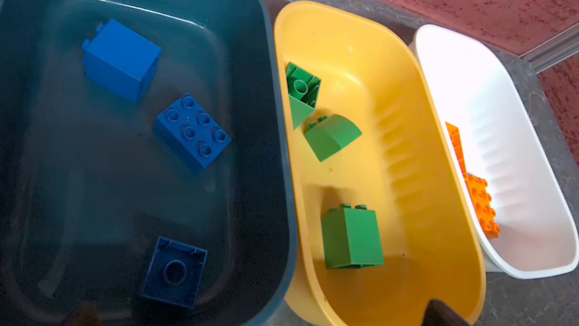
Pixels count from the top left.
If someone at the camera is told to take the leftmost of the two, which do they pick, the green lego near (349, 225) or the cube near (122, 56)?
The cube
Suppose the wrist-camera picture is spun 180 degrees. Of the cube near (122, 56) or the green lego near (349, 225), which ends up closer to the image's bottom?
The cube
Pushed sideways the short way to the frame's border, which border does the cube near (122, 56) hit, left or right?
Left
